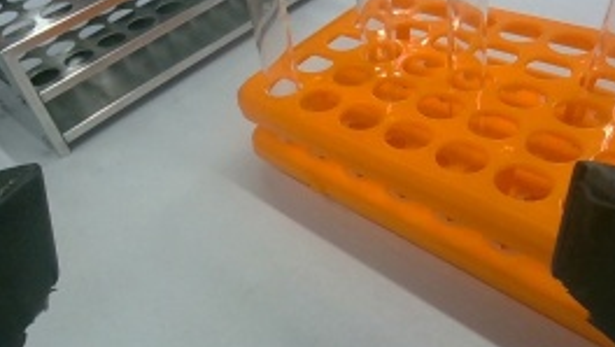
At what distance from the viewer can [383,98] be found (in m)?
0.227

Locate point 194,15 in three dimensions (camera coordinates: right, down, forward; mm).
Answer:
(-74, -103, 326)

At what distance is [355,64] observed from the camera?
24.0 centimetres

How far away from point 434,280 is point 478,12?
0.106 metres

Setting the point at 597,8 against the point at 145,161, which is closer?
the point at 145,161

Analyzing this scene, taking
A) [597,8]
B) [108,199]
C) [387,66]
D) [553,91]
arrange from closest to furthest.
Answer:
[553,91] → [387,66] → [108,199] → [597,8]

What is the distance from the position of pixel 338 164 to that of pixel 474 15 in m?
0.077

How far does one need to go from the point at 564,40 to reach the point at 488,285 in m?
0.120

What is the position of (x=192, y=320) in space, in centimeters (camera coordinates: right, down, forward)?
(-4.8, 6.0, 20.4)

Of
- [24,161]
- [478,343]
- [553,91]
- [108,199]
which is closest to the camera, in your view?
[478,343]

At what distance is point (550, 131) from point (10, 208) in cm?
17.8

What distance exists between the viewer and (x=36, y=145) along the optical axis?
0.307 meters

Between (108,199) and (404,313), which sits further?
(108,199)

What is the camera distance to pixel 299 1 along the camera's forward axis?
0.404 m

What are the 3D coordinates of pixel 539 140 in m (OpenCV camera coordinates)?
(0.083, -0.012, 0.189)

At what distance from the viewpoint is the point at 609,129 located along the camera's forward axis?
0.614 feet

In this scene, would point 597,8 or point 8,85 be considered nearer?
point 8,85

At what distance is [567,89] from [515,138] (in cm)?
3.7

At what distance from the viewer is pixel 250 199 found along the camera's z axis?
0.252m

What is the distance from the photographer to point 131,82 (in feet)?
1.032

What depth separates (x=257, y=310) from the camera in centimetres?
20.4

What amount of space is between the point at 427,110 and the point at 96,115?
0.198 meters

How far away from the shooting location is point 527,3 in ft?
1.181
